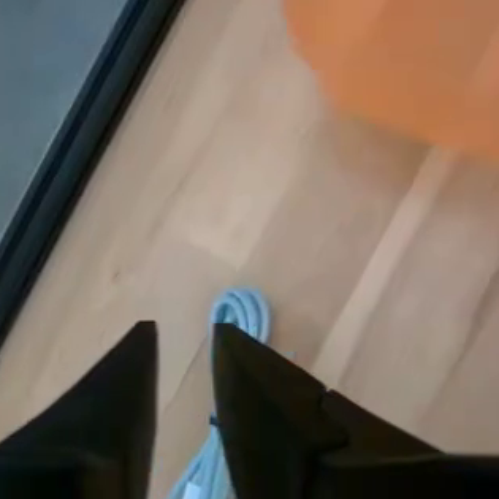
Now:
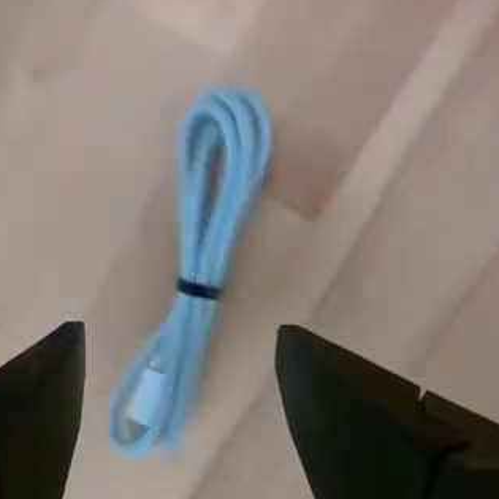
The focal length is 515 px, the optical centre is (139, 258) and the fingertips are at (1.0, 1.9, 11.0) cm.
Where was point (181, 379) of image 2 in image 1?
[212, 494]
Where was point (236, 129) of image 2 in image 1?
[246, 314]
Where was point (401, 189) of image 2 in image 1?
[361, 359]
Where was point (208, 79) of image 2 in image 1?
[228, 281]
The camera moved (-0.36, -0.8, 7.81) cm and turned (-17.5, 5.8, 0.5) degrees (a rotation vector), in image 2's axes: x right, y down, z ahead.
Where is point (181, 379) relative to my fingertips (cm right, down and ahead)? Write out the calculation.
Match in image 1: (212, 494)
Lens distortion: small
With the camera's turn undone = (212, 494) rotated by (17.5, -5.8, -0.5) degrees = (156, 321)
Parallax in y = 321 - 379 = -58 px
Pixels from centre = 321 - 258 = 63 px
Depth = (focal length * move down - pixels from centre * move ahead) / parallax = (515 * (-0.8) - 63 * 7.81) / (-58) = (-412 - 492.03) / (-58) = -904.03 / (-58) = 15.6 cm
Right of the camera = (x - centre x) * depth / focal length = (181 - 139) * 15.6 / 515 = 1.3 cm
Down from the camera = (y - centre y) * depth / focal length = (379 - 258) * 15.6 / 515 = 3.7 cm
From the fingertips = (right, down, depth) - fingertips = (1.3, 3.7, 15.6) - (1.0, 1.9, 11.0) = (0.3, 1.8, 4.6) cm
Between the fingers? no
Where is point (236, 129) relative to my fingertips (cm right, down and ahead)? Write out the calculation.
Match in image 1: (246, 314)
Lens distortion: small
With the camera's turn undone = (246, 314) rotated by (17.5, -5.8, -0.5) degrees = (193, 155)
Parallax in x = 193 - 236 = -43 px
Pixels from centre = 193 - 139 = 54 px
Depth = (focal length * move right - pixels from centre * move ahead) / parallax = (515 * (-0.36) - 54 * 7.81) / (-43) = (-185.4 - 421.74) / (-43) = -607.14 / (-43) = 14.1 cm
Right of the camera = (x - centre x) * depth / focal length = (236 - 139) * 14.1 / 515 = 2.7 cm
Down from the camera = (y - centre y) * depth / focal length = (129 - 258) * 14.1 / 515 = -3.5 cm
From the fingertips = (right, down, depth) - fingertips = (2.7, -3.5, 14.1) - (1.0, 1.9, 11.0) = (1.7, -5.4, 3.1) cm
Between the fingers? no
